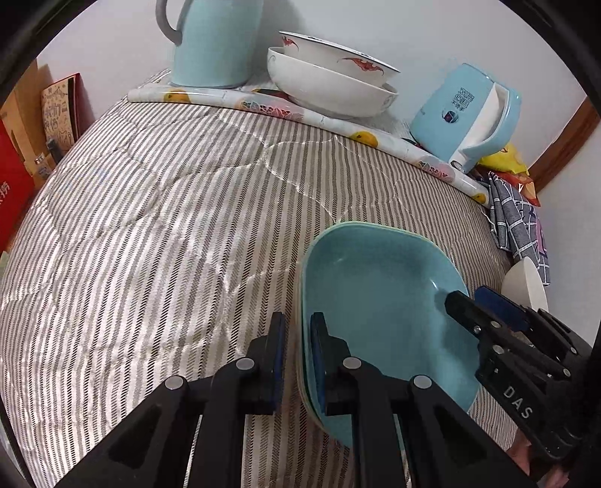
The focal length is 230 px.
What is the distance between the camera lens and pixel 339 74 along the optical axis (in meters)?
0.182

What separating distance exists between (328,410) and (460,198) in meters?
0.382

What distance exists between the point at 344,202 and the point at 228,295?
133 mm

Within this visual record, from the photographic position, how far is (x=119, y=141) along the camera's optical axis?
17.1cm

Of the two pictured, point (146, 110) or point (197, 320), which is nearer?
point (197, 320)

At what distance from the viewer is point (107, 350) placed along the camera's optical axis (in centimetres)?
10.1

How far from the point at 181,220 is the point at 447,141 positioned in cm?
39.2

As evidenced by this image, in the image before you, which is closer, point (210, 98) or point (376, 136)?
point (210, 98)

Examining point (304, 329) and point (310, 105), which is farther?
point (310, 105)

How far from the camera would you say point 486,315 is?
0.112m

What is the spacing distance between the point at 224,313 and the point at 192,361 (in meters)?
0.037

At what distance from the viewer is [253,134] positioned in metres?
0.221

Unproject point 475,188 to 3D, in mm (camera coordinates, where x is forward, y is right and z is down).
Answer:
(290, 303, -123)

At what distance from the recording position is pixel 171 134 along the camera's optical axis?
0.191m

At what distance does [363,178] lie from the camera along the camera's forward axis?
0.232m

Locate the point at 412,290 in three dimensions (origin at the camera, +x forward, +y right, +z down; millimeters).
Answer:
(165, 92, 23)

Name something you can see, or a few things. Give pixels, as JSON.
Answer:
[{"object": "pale green plate", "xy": [300, 375]}]

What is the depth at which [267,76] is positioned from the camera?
305 mm
